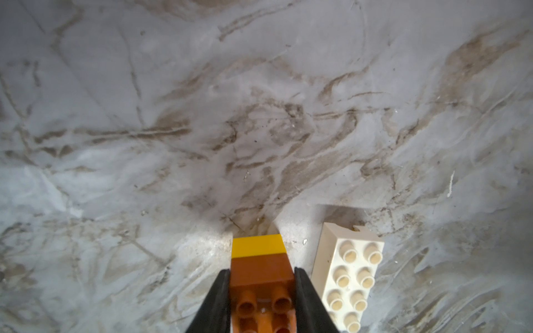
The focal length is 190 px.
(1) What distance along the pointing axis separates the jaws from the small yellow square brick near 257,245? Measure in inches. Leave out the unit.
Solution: 0.8
